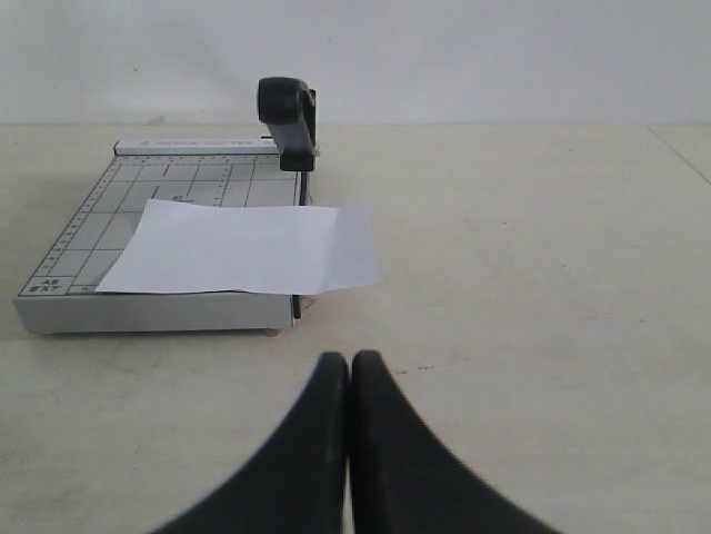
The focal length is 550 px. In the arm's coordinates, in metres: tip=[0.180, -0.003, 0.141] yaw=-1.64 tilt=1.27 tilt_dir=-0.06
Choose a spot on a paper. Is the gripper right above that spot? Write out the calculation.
Paper: pixel (186, 247)
Spot straight below the gripper: below the picture
Offset right in the picture ≈ -0.120 m
Offset up in the picture ≈ 0.241 m
Picture right, in the arm's axes = (cos(yaw), sin(yaw)) = (cos(-1.64), sin(-1.64)) = (-0.069, -0.998)
Picture up, in the arm's axes = (-sin(yaw), cos(yaw)) = (0.998, -0.069)
Move = offset right × picture right + offset up × picture up = -0.120 × (-0.069, -0.998) + 0.241 × (0.998, -0.069) = (0.249, 0.103) m
New position = tip + move = (0.180, -0.003) + (0.249, 0.103) = (0.429, 0.100) m
Length of the move = √(0.249² + 0.103²) = 0.269 m
Lined up (within 0.02 m)? 0.269 ≥ 0.02, so no
